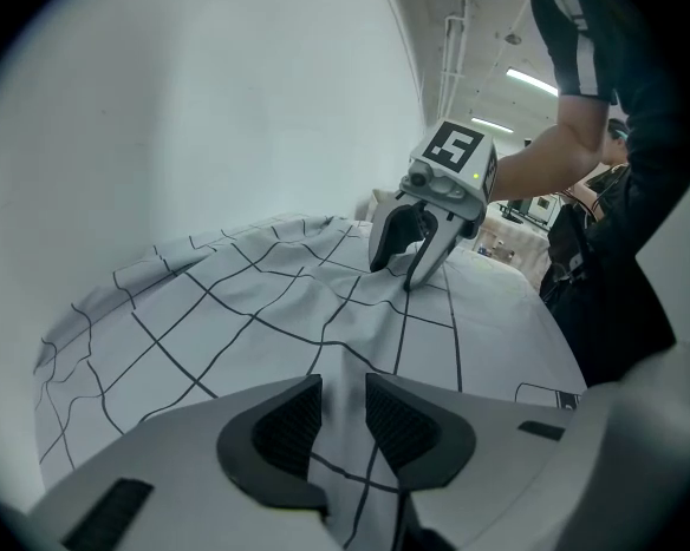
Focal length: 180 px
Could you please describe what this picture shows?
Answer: A wide-angle view over a white cloth with dark grid lines shows gripper jaws in the foreground, another gripper touching the cloth, and people in dark clothing on the right.
Let me know the depth of the spot at pixel (399,360). I need it in millimetres.
Answer: ~131 millimetres
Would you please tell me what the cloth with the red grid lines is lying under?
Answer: The grid lines are actually black, not red.
Not the pixel distance, the real one: how far is the point seen at (223,314) from the spot at pixel (293,343), in millimetres?
Answer: ~78 millimetres
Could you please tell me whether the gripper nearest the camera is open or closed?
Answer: It is open.
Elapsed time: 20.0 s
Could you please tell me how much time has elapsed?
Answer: 20.0 s
Find the distance between the spot at pixel (235,179) and the camera. I need it in millimetres.
Answer: ~330 millimetres
Find the depth of the point seen at (223,314). I need it in millimetres.
Answer: ~149 millimetres
